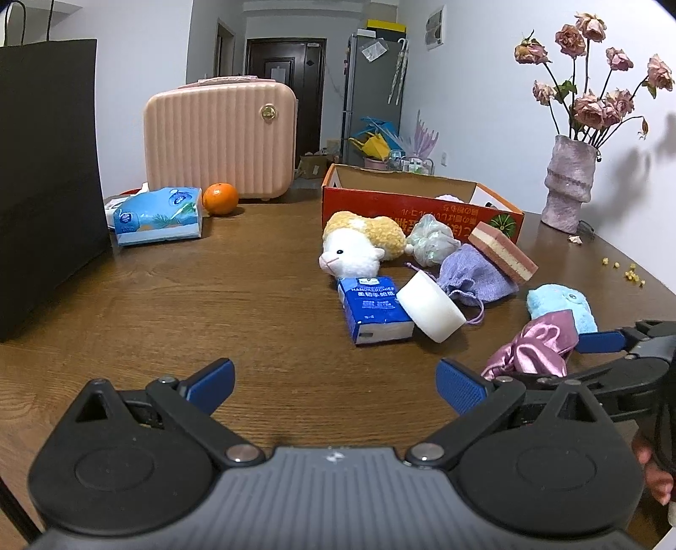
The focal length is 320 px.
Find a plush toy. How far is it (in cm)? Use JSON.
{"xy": [383, 232], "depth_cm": 37.1}
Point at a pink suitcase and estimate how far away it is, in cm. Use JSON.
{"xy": [226, 128], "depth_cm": 50.6}
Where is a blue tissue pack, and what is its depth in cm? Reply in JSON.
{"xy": [376, 317], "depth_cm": 25.4}
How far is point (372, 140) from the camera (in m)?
2.594
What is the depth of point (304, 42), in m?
3.654
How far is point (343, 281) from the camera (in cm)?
30.3
